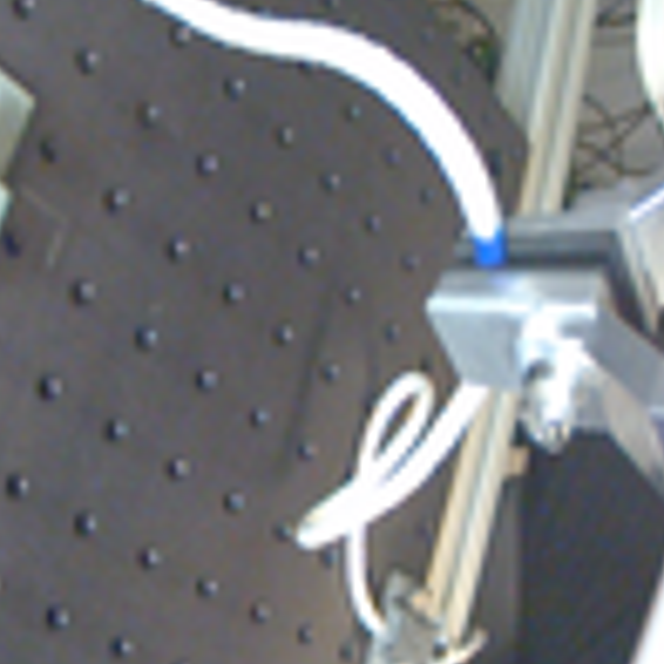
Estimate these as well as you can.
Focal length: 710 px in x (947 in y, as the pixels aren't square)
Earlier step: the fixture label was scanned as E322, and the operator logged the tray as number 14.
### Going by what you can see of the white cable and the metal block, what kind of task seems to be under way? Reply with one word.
Routing

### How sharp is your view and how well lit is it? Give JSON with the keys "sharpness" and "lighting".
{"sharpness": "blurry", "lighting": "bright"}

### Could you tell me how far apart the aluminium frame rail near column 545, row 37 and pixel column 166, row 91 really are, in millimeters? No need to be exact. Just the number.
269

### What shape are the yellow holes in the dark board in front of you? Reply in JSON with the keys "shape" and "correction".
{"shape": "round", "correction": "The holes are dark, not yellow."}

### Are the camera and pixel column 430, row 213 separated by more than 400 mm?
nope

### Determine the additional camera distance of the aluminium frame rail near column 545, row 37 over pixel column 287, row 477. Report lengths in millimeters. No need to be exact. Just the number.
140

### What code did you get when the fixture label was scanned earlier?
The fixture label was scanned as E322.

